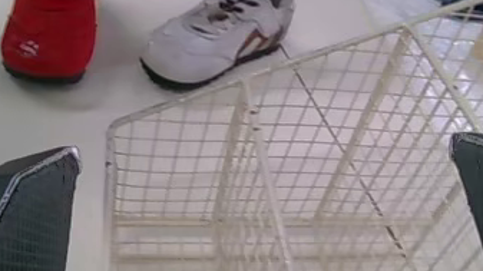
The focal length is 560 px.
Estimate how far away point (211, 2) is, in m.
0.494
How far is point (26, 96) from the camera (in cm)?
44.2
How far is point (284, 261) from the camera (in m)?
0.212
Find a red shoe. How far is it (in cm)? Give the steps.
Location: (48, 39)
Opposite edges: (14, 2), (96, 18)
Size in pixels = sqrt((96 - 14)^2 + (18 - 2)^2) = 84 px
Real size: about 6.6 cm
Depth = focal length * real size / size in pixels = 560 * 6.6 / 84 = 44.0 cm
